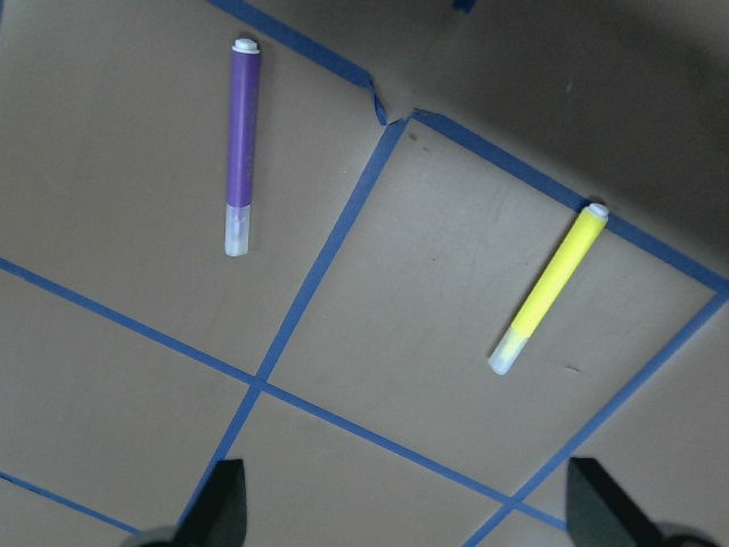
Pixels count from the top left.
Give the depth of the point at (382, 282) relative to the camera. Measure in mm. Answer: 329mm
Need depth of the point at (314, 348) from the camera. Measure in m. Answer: 0.359m
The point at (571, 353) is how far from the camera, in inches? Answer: 13.6in
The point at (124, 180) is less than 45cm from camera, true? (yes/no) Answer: Yes
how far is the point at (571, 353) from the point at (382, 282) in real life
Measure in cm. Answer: 13.4cm
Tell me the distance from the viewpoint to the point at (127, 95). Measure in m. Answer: 0.284m
